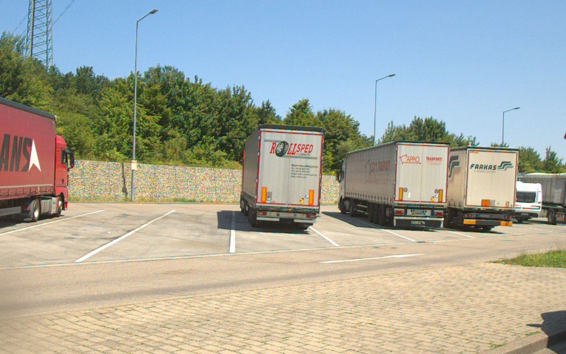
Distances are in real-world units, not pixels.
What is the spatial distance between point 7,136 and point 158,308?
1565 centimetres

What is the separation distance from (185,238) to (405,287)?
1228cm

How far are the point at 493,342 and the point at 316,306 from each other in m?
2.35

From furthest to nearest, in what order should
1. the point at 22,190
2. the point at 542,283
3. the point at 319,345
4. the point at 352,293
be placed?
1. the point at 22,190
2. the point at 542,283
3. the point at 352,293
4. the point at 319,345

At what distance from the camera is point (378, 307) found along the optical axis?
29.3ft

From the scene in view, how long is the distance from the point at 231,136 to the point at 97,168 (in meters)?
15.2

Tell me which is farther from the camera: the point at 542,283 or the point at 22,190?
the point at 22,190

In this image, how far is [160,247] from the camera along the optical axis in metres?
19.1

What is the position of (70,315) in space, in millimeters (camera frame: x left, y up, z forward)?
(2350, -1458, 7409)

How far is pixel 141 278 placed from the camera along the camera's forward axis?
485 inches

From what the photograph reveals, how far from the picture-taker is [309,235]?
1033 inches

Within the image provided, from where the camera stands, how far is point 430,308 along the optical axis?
8981mm

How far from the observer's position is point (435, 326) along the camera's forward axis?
783 centimetres

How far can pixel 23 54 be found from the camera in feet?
155

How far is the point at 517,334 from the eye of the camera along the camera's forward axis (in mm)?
7610

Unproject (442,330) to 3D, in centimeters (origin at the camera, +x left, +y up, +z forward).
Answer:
(-176, -162, 762)

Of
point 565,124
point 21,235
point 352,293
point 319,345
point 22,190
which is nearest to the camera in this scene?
point 319,345

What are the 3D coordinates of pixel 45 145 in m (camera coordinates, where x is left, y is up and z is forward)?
(9.23, 1.17, 26.21)

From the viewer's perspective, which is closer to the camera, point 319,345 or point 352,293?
point 319,345

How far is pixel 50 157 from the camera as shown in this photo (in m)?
26.9

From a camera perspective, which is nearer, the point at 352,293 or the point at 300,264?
the point at 352,293

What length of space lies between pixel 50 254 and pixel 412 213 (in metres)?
20.1

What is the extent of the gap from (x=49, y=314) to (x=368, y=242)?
704 inches
